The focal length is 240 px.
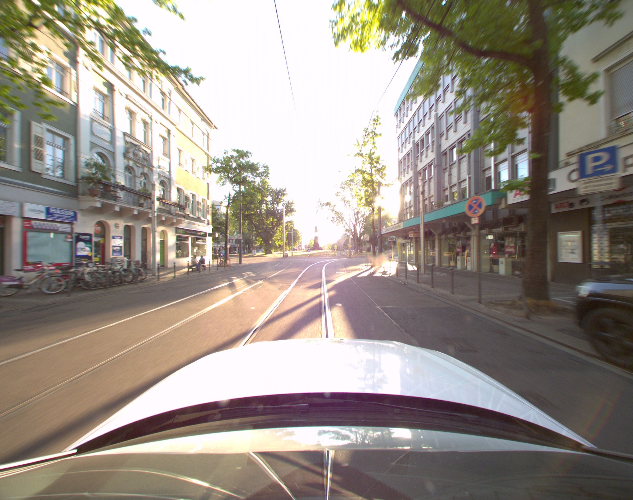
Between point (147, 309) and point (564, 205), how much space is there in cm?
1464

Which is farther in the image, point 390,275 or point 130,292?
point 390,275

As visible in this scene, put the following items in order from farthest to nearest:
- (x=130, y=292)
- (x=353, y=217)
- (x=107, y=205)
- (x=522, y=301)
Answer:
(x=353, y=217) > (x=107, y=205) > (x=130, y=292) > (x=522, y=301)

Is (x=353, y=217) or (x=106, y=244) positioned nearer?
(x=106, y=244)

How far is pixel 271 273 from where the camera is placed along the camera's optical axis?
15.8 metres

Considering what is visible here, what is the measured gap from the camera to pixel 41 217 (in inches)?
449

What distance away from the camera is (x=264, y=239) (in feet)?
209

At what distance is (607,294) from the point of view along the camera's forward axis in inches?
126

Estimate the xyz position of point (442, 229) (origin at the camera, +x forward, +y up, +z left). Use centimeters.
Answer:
(1922, 153, -986)

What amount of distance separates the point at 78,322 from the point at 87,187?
12.8m

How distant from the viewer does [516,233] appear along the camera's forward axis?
64.5ft

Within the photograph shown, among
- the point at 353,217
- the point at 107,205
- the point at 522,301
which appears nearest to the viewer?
the point at 522,301

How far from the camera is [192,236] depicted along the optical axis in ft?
82.3

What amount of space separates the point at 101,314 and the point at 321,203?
58282 mm

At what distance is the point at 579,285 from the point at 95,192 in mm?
19853

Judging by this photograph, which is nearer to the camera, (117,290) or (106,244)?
(117,290)

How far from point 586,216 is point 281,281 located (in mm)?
12221

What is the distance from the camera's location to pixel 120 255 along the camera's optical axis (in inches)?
631

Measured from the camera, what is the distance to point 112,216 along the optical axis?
607 inches

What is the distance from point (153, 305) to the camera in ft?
22.5

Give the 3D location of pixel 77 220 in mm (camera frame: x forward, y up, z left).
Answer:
(13147, 1553, 13523)

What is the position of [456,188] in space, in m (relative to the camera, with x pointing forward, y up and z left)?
(17.65, 4.39, -10.07)

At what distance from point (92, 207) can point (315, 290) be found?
14.0m
